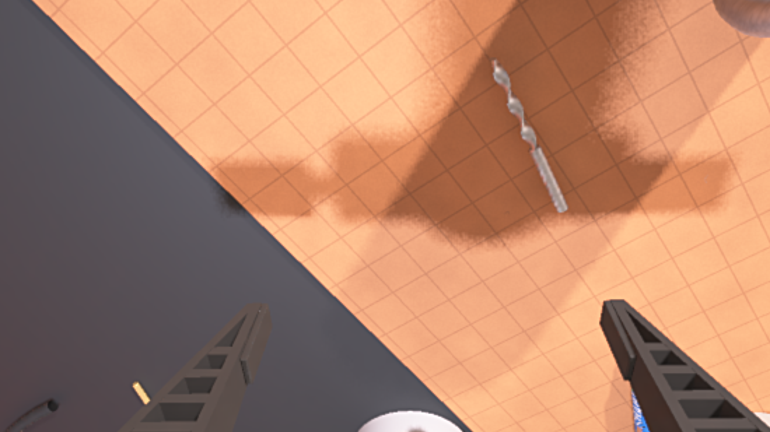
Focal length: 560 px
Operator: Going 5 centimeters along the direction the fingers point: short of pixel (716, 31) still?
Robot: yep
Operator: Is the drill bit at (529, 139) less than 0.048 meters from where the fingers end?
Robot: nope
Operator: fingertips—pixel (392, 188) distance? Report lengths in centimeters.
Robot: 7.0 centimeters.
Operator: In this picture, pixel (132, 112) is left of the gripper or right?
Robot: Looks like left.
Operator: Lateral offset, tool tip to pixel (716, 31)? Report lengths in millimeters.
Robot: Maybe 100 millimeters right.
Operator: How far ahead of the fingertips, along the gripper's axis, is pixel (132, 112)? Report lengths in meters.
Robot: Pixel (132, 112): 0.069 meters.
